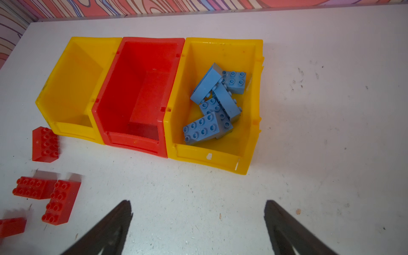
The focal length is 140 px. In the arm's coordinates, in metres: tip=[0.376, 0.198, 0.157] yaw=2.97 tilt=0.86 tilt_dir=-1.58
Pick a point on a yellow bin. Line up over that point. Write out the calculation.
Yellow bin: pixel (256, 99)
Where the gripper would land: (211, 195)
Offset right in the picture ≈ 0.067 m
Offset up in the picture ≈ 0.109 m
Picture right, in the arm's axes = (cos(yaw), sin(yaw)) = (cos(2.97), sin(2.97)) = (-0.985, 0.171)
Picture up, in the arm's axes = (-sin(yaw), cos(yaw)) = (-0.171, -0.985)
Move = offset right * picture right + offset up * picture up = 0.067 * (-0.985, 0.171) + 0.109 * (-0.171, -0.985) = (-0.085, -0.096) m
Target = tip + move = (0.376, 0.198) + (-0.085, -0.096) = (0.291, 0.102) m
Distance to move = sqrt((-0.085)^2 + (-0.096)^2) = 0.128 m
Lined up to begin with (within 0.02 m)? 0.128 >= 0.02, so no
